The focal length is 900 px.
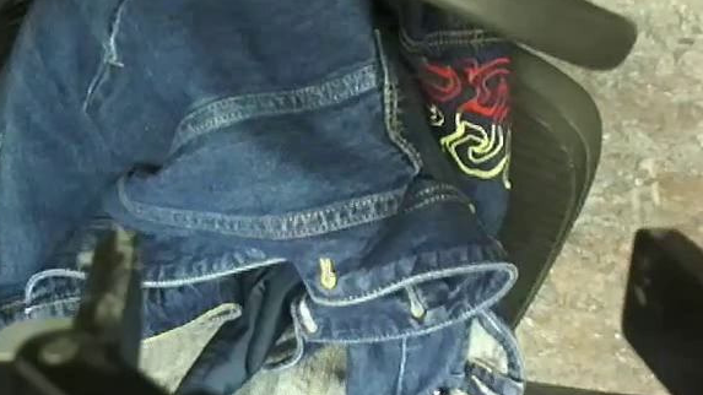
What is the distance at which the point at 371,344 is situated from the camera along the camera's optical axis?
633mm

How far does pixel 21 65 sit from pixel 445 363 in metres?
0.355

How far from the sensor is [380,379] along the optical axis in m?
0.658

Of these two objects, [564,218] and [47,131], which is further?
[564,218]

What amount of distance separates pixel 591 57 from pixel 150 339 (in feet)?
1.155

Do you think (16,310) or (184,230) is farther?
(16,310)

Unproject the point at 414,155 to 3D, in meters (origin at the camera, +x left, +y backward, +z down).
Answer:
(-0.031, -0.484, -0.023)

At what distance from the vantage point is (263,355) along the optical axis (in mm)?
613

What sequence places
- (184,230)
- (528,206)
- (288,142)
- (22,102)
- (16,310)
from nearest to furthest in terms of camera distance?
1. (288,142)
2. (184,230)
3. (22,102)
4. (16,310)
5. (528,206)

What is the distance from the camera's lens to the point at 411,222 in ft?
1.564

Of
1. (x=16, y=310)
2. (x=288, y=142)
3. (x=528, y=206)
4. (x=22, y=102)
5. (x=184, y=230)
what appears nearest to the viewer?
(x=288, y=142)

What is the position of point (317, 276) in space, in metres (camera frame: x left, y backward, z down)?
(0.019, -0.468, 0.040)

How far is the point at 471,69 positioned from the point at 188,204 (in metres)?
0.218

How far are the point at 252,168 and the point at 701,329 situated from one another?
0.325 m

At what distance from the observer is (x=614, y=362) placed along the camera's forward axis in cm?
130.2

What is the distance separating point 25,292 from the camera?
2.028 ft

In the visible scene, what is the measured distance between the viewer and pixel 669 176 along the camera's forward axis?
1.202 m

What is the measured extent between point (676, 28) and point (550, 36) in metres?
0.755

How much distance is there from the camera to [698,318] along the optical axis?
148mm

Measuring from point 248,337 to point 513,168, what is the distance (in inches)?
9.60

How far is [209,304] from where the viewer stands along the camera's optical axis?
0.622 metres

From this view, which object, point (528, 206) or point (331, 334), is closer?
point (331, 334)

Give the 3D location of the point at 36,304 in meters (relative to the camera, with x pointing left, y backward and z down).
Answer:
(0.223, -0.617, 0.077)
